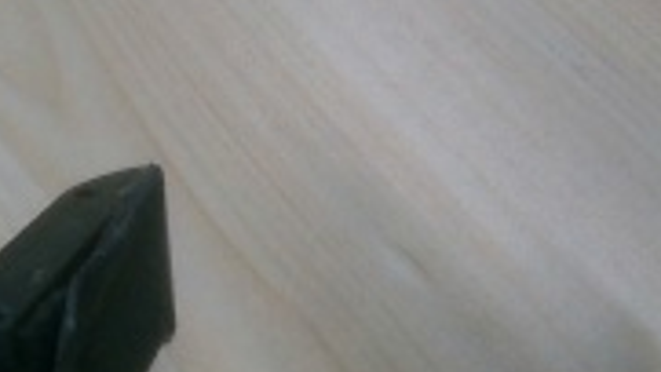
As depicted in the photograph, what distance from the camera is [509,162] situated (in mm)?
140

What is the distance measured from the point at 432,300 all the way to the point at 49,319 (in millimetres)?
76

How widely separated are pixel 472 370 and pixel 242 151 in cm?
5.7

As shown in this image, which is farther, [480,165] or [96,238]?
[480,165]

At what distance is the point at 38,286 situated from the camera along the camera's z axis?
72 mm

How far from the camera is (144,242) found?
0.091 metres

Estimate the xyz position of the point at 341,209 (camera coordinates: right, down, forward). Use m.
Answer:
(0.002, 0.004, 0.142)

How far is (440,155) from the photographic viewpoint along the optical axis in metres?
0.143

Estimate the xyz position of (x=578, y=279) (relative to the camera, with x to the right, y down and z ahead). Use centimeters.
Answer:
(4.2, 1.6, 13.1)

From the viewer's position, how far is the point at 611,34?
0.481 feet

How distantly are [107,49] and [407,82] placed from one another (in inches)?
2.40

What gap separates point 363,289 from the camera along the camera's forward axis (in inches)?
5.35

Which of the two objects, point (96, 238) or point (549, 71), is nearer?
point (96, 238)

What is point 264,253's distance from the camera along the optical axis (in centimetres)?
14.1

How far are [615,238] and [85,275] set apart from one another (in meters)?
0.091

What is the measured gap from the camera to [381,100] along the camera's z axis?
149 mm

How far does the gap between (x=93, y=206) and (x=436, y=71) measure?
8.0 centimetres

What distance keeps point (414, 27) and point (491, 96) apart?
21 millimetres

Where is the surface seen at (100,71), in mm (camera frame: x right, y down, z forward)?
(-45, -23, 160)

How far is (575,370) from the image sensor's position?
12.6 centimetres
